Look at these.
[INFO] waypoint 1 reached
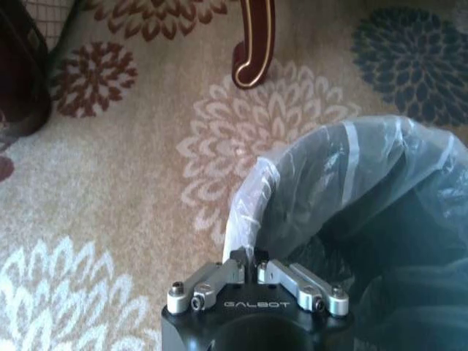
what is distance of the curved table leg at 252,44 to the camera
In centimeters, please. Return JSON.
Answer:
{"value_cm": 57.5}
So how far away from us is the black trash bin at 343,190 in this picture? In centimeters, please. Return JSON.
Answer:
{"value_cm": 24.8}
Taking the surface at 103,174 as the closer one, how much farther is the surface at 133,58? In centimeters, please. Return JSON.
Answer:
{"value_cm": 15.3}
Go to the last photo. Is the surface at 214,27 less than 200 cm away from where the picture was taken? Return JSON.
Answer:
{"value": true}
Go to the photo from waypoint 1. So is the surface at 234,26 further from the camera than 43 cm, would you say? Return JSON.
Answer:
{"value": true}
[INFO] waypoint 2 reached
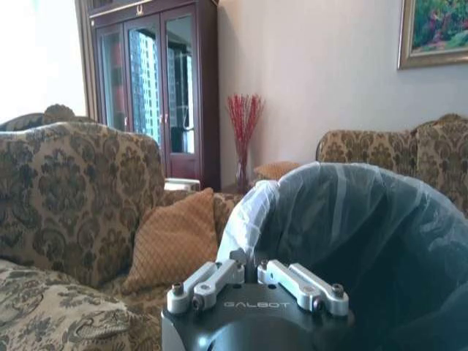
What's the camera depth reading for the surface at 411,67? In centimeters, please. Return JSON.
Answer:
{"value_cm": 205.7}
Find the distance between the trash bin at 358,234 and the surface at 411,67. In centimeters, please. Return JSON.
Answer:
{"value_cm": 239.5}
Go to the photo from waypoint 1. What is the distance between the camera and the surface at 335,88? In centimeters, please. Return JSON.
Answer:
{"value_cm": 63.0}
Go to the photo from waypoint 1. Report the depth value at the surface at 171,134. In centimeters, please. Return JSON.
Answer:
{"value_cm": 58.0}
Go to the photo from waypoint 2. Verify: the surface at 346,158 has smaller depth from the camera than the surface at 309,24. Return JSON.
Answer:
{"value": true}
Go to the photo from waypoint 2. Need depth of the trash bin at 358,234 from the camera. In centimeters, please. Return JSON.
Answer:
{"value_cm": 25.8}
